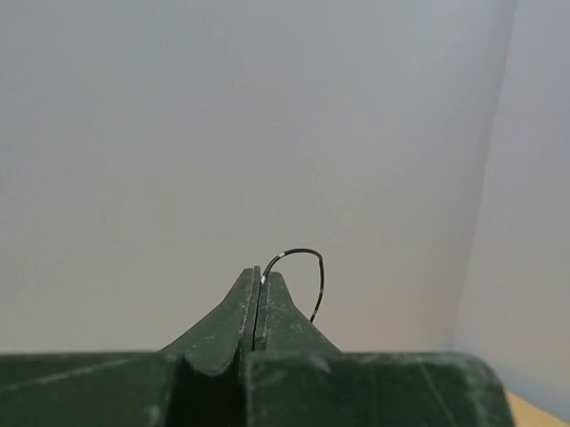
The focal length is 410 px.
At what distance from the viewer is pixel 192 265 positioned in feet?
1.386

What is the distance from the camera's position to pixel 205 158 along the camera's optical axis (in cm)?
40.1

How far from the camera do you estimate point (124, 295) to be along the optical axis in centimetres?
38.2

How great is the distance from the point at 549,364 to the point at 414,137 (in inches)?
20.18

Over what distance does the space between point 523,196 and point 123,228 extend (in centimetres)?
68.6

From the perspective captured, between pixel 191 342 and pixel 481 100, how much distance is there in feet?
2.451

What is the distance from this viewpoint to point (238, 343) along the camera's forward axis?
0.081 meters

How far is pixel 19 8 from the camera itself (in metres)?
0.282

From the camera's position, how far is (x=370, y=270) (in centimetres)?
62.8

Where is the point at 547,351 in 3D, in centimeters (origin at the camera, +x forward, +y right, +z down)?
(74.9, 48.6, 25.7)

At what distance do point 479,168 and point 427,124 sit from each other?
207 millimetres

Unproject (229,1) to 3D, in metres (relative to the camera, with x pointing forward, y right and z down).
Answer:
(0.379, -0.051, -0.192)

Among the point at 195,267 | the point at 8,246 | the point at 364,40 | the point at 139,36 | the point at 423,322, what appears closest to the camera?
the point at 8,246

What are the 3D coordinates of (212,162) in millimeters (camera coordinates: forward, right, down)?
(407, -72, -50)

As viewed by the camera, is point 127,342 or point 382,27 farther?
point 382,27

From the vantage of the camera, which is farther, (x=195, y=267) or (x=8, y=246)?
(x=195, y=267)

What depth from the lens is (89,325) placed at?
0.367 metres

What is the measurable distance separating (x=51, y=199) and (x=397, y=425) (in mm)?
351

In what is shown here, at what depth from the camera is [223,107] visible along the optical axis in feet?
1.313

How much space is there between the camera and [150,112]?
35.6cm

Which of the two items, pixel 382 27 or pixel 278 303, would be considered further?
pixel 382 27

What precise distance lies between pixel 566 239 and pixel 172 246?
0.659 meters

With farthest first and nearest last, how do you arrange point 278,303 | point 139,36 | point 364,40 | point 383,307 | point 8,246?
point 383,307, point 364,40, point 139,36, point 8,246, point 278,303
